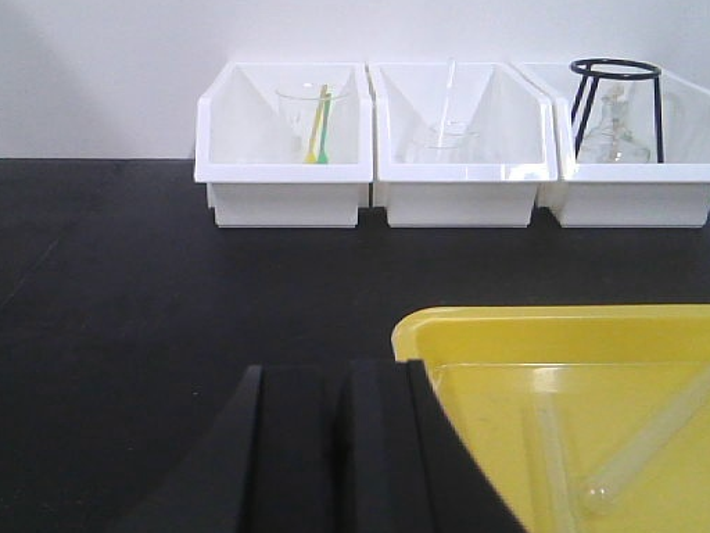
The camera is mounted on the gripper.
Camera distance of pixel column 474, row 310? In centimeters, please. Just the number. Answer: 43.1
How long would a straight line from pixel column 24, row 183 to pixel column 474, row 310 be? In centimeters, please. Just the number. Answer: 51.8
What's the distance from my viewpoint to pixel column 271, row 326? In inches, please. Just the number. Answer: 18.3
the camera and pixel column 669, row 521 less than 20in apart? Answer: yes
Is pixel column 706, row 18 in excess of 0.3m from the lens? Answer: yes
